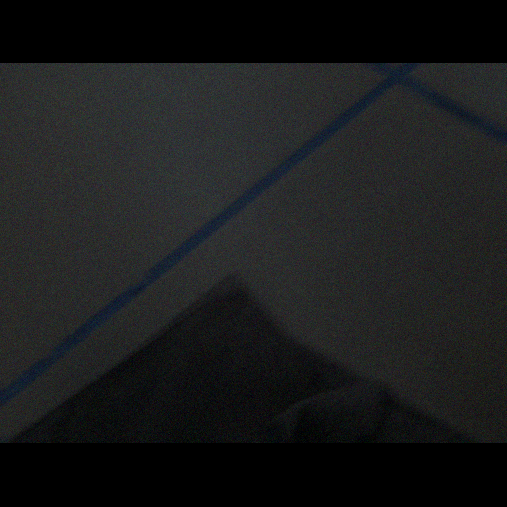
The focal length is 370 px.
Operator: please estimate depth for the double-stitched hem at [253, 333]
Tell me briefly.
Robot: Estimated at 227 millimeters.
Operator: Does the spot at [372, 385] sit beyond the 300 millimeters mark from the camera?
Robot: No
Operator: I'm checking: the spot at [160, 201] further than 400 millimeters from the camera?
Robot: No
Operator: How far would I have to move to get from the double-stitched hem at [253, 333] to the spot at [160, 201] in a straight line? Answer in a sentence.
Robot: I get 131 millimeters.
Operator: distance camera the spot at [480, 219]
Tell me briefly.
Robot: Maybe 240 millimeters.
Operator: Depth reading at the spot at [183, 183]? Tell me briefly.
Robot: Estimated at 292 millimeters.
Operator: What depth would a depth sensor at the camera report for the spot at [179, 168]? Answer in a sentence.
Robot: The depth is 300 millimeters.
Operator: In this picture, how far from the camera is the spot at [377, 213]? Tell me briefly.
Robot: Estimated at 253 millimeters.
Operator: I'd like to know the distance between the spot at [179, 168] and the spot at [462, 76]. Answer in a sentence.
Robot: The distance is about 240 millimeters.
